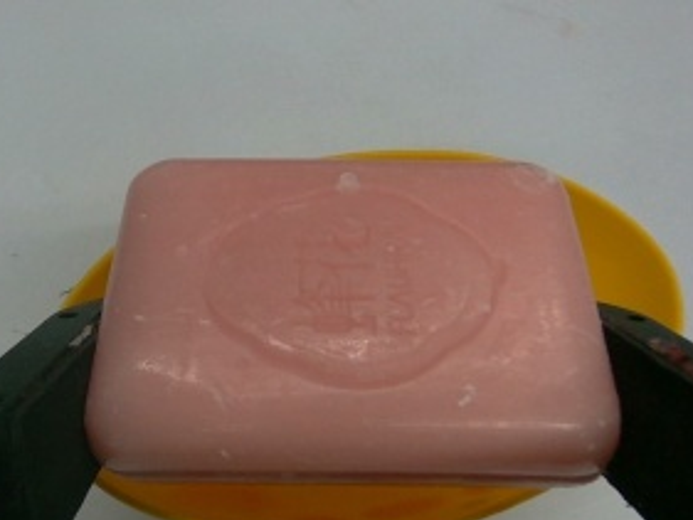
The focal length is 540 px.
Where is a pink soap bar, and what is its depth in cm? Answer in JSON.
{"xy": [351, 338], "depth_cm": 7.4}
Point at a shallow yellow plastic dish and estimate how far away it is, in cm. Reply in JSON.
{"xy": [270, 511], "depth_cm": 9.9}
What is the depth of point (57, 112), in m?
0.183
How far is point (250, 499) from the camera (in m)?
0.089
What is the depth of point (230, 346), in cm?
7.4
